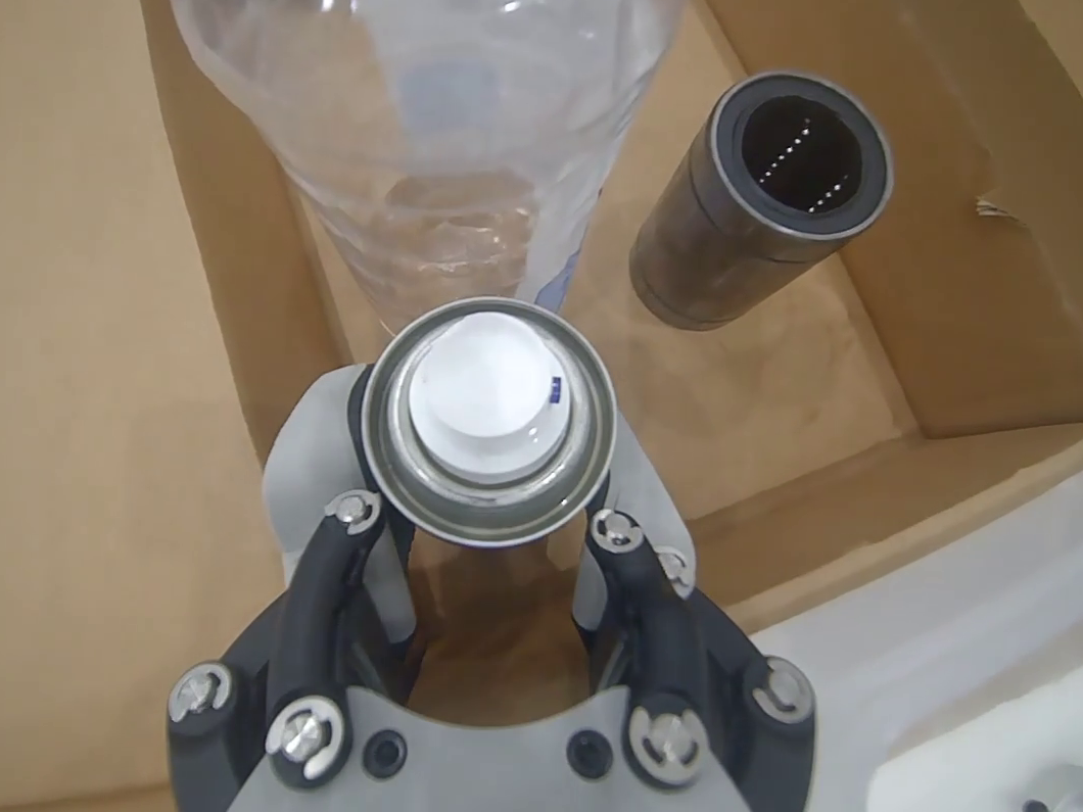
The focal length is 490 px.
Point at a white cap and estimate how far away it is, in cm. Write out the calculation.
Position in the image: (489, 388)
Edge pixels: (436, 340), (544, 461)
Span in pixels = sqrt((544 - 436)**2 + (461 - 340)**2) = 162 px
True span ~ 2.9 cm
Depth = focal length * true span / span in pixels = 490 * 2.9 / 162 = 8.8 cm
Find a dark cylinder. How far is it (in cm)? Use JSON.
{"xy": [789, 168], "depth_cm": 13.4}
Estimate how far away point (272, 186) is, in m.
0.178
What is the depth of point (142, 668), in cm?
11.2
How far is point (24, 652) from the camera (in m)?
0.121
